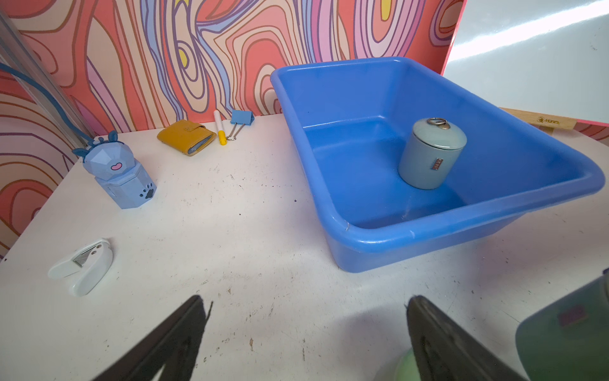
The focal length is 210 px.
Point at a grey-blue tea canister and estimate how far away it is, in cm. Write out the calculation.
Pixel: (432, 154)
Endpoints: (407, 140), (452, 166)
Size in the image = sqrt((452 - 407)^2 + (166 - 140)^2) = 52 px
Actual size: about 7.8 cm
Depth = focal length * actual size / size in the image = 210 * 7.8 / 52 = 31.5 cm
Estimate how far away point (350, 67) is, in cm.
44.6
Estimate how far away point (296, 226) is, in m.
0.326
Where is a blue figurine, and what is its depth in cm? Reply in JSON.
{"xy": [118, 178], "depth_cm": 31.6}
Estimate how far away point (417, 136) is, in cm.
32.7
